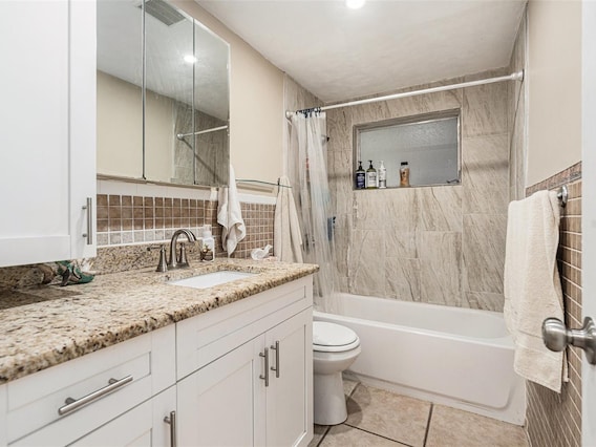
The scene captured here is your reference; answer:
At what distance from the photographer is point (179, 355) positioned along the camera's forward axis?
33.5 inches

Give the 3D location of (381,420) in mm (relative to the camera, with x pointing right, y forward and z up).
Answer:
(487, 1838, -1152)

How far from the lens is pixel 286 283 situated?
1363mm

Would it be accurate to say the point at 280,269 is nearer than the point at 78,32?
No

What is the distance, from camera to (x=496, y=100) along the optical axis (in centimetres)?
255

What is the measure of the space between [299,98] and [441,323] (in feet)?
7.61

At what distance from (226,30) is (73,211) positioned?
64.6 inches

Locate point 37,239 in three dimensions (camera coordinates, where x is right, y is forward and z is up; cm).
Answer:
(-70, 83, -4)

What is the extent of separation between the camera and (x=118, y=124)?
1306 mm

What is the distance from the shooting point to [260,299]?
1.19m

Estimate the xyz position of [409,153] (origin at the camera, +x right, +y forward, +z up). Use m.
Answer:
(1.06, 2.99, 0.66)

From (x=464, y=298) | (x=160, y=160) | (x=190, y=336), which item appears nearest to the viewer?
(x=190, y=336)

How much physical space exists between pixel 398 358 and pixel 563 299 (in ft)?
3.88

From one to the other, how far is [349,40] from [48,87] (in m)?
1.87

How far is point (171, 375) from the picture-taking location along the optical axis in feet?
2.70

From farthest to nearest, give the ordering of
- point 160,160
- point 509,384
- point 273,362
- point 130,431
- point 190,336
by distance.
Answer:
point 509,384 > point 160,160 > point 273,362 > point 190,336 > point 130,431

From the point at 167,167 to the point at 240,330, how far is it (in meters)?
0.91

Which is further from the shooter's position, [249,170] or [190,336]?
[249,170]

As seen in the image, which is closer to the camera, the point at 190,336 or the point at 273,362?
the point at 190,336

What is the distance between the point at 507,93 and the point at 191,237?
2.63 m

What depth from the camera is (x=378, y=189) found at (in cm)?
300

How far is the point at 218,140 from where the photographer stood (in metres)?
1.88

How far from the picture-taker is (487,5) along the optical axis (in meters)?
1.81
